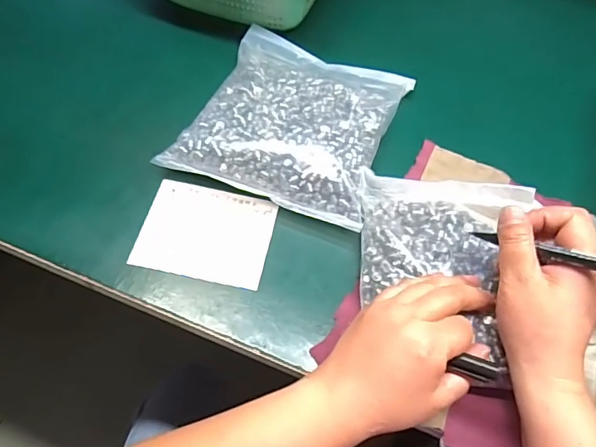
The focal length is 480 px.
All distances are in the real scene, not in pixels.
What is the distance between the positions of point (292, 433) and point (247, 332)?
0.307ft

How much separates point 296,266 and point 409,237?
0.096 metres

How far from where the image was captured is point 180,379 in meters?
0.640

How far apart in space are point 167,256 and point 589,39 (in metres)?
0.572

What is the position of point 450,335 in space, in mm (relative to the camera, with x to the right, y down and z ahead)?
(95, 70, 298)

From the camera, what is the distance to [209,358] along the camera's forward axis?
638mm

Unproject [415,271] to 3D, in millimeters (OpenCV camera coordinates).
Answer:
(91, 37, 368)

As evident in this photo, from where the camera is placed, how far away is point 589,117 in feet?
1.709

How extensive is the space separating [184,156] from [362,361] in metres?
0.236

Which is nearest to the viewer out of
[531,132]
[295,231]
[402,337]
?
[402,337]

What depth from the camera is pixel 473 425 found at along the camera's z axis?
34.4 centimetres

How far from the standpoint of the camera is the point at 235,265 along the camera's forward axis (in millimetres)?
396

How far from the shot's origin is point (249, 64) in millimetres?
479

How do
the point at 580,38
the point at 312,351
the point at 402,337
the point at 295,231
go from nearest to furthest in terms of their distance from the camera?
the point at 402,337, the point at 312,351, the point at 295,231, the point at 580,38

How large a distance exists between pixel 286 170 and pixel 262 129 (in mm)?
44

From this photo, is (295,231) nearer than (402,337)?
No

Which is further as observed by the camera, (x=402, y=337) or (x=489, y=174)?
(x=489, y=174)

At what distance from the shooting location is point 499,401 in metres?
0.348

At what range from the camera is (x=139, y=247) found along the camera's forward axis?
1.305 ft

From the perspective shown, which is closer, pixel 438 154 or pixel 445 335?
pixel 445 335

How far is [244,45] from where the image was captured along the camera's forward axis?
50.4cm

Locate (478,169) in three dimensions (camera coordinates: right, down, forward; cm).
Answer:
(17.7, -5.3, 46.7)

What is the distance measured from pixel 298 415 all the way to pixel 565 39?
572 millimetres
